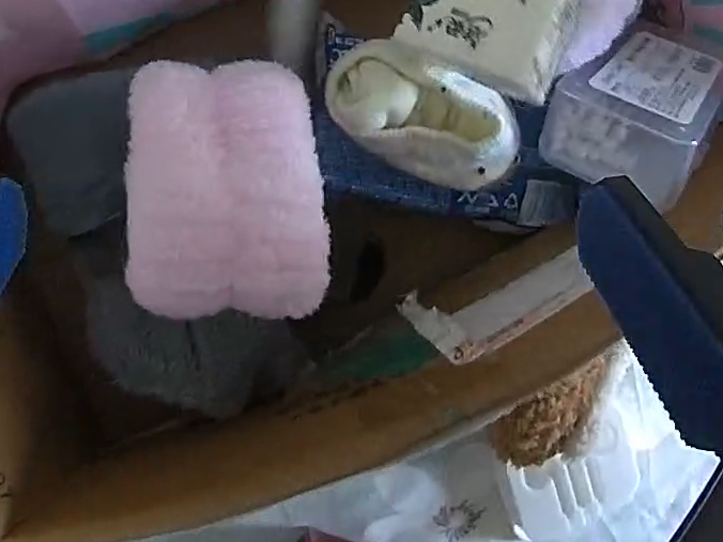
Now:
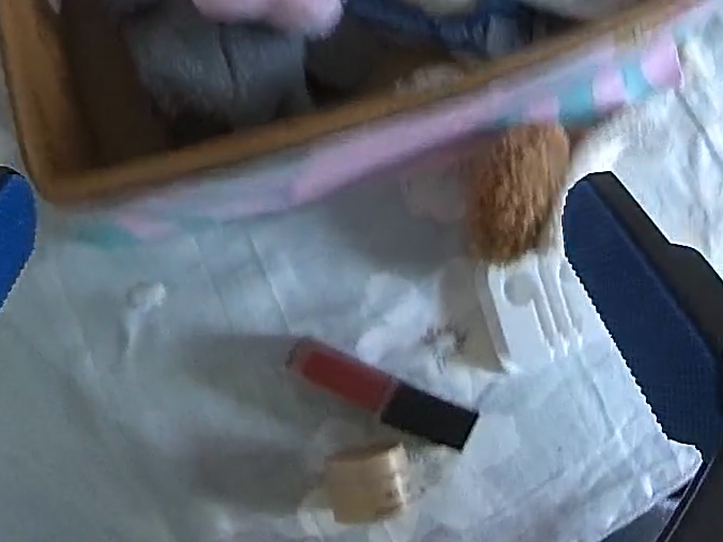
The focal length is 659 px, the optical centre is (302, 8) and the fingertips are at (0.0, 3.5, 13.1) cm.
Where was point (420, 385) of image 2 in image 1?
out of view
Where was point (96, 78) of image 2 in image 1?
[60, 310]
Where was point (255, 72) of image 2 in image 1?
[222, 347]
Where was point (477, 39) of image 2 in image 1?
[509, 206]
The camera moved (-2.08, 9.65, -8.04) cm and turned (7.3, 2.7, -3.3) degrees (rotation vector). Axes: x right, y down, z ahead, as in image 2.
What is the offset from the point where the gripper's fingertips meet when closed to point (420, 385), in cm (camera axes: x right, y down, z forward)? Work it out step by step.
In image 1: out of view, so can't triangulate
Estimated depth ≈ 25.4 cm
Right of the camera ≈ 5.2 cm
Down from the camera ≈ 16.7 cm
From the fingertips = (right, down, depth) - fingertips = (5.2, 16.7, 25.4) - (0.0, 3.5, 13.1) = (5.2, 13.2, 12.3) cm
Between the fingers? no
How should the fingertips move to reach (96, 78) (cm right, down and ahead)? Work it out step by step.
In image 1: (60, 310)
Lens distortion: too large to triangulate
Estimated depth ≈ 28.4 cm
Right of the camera ≈ -9.2 cm
Down from the camera ≈ 3.1 cm
From the fingertips = (right, down, depth) - fingertips = (-9.2, 3.1, 28.4) - (0.0, 3.5, 13.1) = (-9.2, -0.4, 15.3) cm
Between the fingers? no
